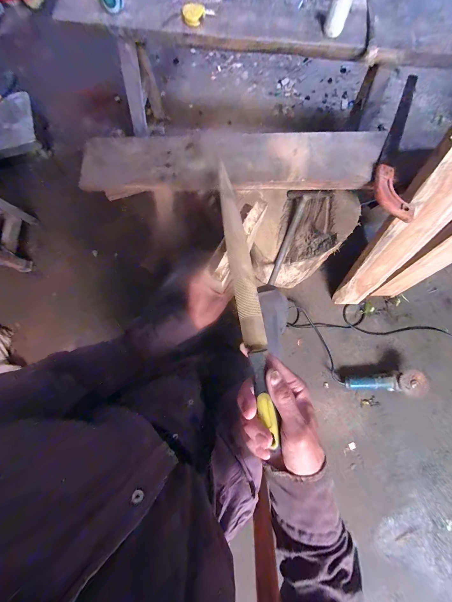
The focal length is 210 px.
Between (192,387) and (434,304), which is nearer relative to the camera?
(192,387)

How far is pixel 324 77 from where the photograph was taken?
108.9cm

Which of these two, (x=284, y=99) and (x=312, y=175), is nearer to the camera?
(x=312, y=175)

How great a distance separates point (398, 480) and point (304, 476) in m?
1.140

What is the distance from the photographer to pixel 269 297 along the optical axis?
0.479 meters

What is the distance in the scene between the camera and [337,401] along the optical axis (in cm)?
92.5

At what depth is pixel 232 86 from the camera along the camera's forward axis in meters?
1.101

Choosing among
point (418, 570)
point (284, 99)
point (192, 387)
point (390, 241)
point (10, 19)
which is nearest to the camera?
point (192, 387)

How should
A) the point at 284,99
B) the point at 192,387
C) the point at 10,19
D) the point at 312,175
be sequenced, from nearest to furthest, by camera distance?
1. the point at 192,387
2. the point at 312,175
3. the point at 284,99
4. the point at 10,19

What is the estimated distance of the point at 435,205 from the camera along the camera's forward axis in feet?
1.507

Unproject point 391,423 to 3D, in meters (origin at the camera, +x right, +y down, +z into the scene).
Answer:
(0.714, 0.519, 0.911)

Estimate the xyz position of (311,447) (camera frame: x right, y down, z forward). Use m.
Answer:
(0.088, 0.148, 0.220)

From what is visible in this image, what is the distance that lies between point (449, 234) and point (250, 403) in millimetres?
734

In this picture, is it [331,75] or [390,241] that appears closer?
[390,241]

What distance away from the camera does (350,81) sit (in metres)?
1.085

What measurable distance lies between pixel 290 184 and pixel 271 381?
1.558 feet

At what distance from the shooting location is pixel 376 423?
911mm

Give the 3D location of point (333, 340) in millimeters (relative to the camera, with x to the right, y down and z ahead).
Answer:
(477, 168, 923)

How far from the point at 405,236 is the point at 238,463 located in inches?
26.98

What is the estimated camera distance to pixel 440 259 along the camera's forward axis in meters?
0.648

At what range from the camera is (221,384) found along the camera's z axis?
429mm

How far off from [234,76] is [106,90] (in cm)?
71.2
